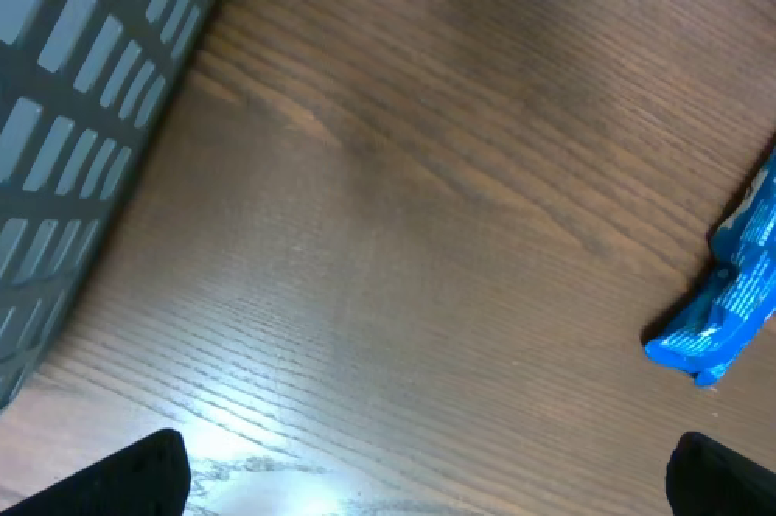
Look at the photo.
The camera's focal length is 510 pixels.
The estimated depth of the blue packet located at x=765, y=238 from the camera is 12 in.
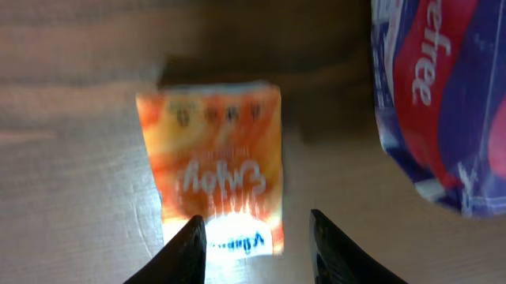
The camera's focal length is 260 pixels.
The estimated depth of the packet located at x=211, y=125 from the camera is 4 in.
